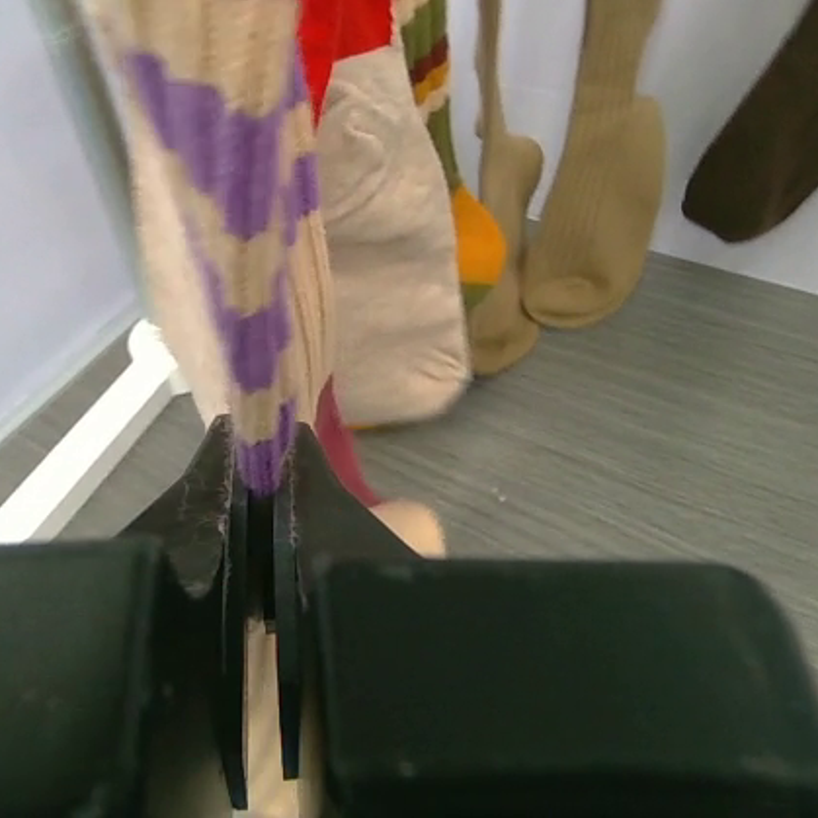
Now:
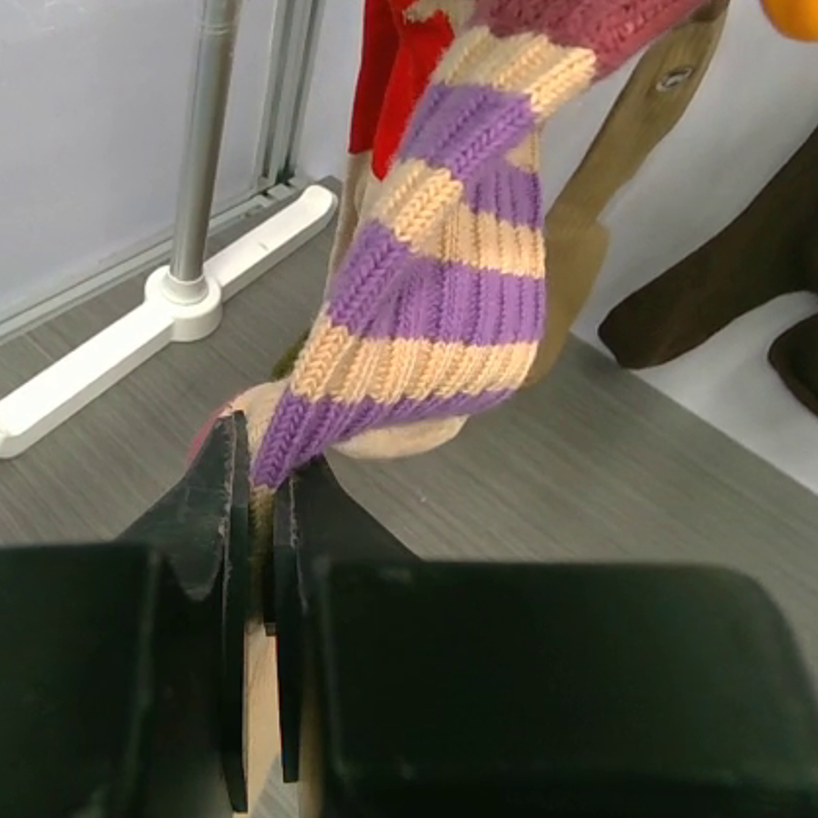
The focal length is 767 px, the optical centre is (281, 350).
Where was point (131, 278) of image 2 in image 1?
[115, 343]
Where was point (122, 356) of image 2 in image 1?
[117, 429]
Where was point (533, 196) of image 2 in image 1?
moved
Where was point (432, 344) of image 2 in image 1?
moved
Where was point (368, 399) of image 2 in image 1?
moved
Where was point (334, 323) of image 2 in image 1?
moved
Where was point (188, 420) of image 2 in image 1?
hidden
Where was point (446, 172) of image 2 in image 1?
moved
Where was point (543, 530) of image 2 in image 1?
[664, 496]
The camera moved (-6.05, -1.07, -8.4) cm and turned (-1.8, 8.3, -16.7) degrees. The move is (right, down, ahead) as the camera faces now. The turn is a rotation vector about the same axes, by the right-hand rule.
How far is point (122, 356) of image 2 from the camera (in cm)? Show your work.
Same point in image 1: (117, 429)
Lens distortion: small
Corrected for the turn = (117, 429) rotated by (1.8, -8.3, 16.7) degrees = (-15, 339)
Parallax in x = -15 - 122 = -137 px
Pixels from centre = -15 - 281 = -296 px
Depth = (focal length * move right - pixels from centre * move ahead) / parallax = (767 * (-6.05) - (-296) * (-8.4)) / (-137) = (-4640.35 - 2486.4) / (-137) = -7126.75 / (-137) = 52.0 cm
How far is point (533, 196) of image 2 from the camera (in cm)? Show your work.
Same point in image 1: it moved, so can't triangulate
Estimated depth ≈ 11.6 cm
